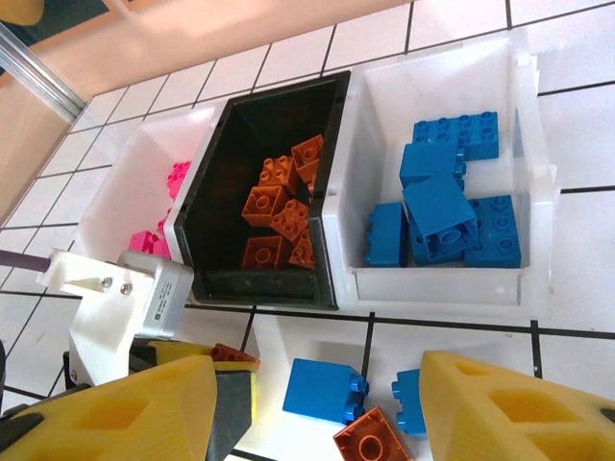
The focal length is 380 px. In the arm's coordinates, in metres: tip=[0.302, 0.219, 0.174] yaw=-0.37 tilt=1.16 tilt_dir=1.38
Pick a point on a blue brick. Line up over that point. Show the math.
Blue brick: at (325, 390)
Spot straight below the gripper: (430, 456)
Error right in the picture ~ -0.048 m
Error up in the picture ~ 0.034 m
Picture right, in the arm's axes = (cos(yaw), sin(yaw)) = (cos(-0.37), sin(-0.37)) = (0.932, -0.362)
Picture up, in the arm's axes = (-sin(yaw), cos(yaw)) = (0.362, 0.932)
Move = error right * picture right + error up * picture up = -0.048 * (0.932, -0.362) + 0.034 * (0.362, 0.932) = (-0.032, 0.049) m
Goal = tip + move = (0.302, 0.219) + (-0.032, 0.049) = (0.270, 0.268) m
Length of the move = sqrt((-0.032)**2 + 0.049**2) = 0.059 m
Lined up to begin with (within 0.02 m)? 0.059 >= 0.02, so no
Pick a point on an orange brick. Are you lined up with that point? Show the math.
Orange brick: at (370, 443)
Spot straight below the gripper: (430, 456)
Error right in the picture ~ -0.028 m
Error up in the picture ~ 0.006 m
Picture right, in the arm's axes = (cos(yaw), sin(yaw)) = (cos(-0.37), sin(-0.37)) = (0.932, -0.362)
Picture up, in the arm's axes = (-sin(yaw), cos(yaw)) = (0.362, 0.932)
Move = error right * picture right + error up * picture up = -0.028 * (0.932, -0.362) + 0.006 * (0.362, 0.932) = (-0.024, 0.016) m
Goal = tip + move = (0.302, 0.219) + (-0.024, 0.016) = (0.278, 0.235) m
Length of the move = sqrt((-0.024)**2 + 0.016**2) = 0.029 m
Lined up (within 0.02 m)? 0.029 >= 0.02, so no
